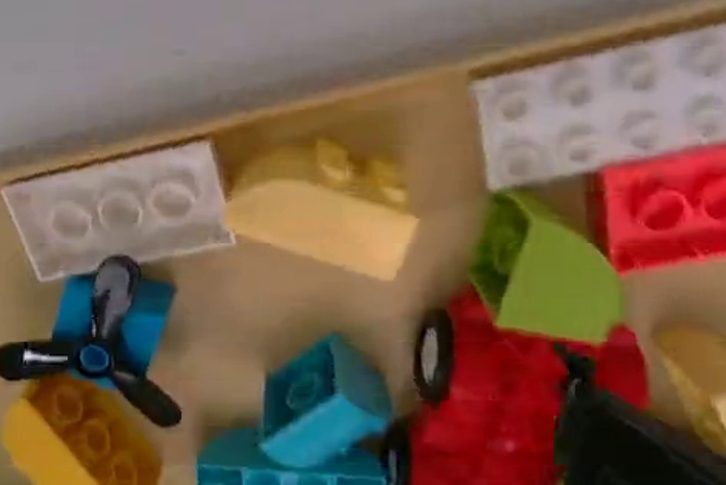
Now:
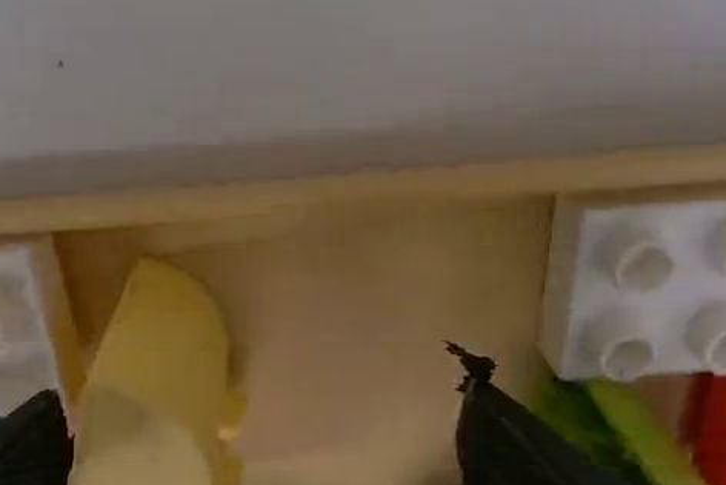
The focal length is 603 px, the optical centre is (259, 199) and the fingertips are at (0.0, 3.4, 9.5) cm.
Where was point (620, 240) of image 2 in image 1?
[500, 97]
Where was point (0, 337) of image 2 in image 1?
[194, 203]
